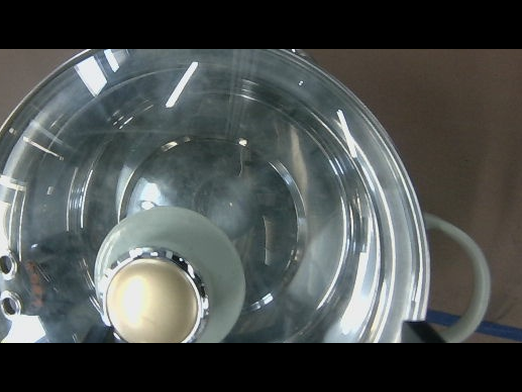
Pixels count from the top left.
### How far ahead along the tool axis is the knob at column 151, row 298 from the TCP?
Approximately 2.3cm.

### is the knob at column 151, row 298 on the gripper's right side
No.

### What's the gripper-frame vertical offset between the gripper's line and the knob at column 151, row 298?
Up 0.3cm.

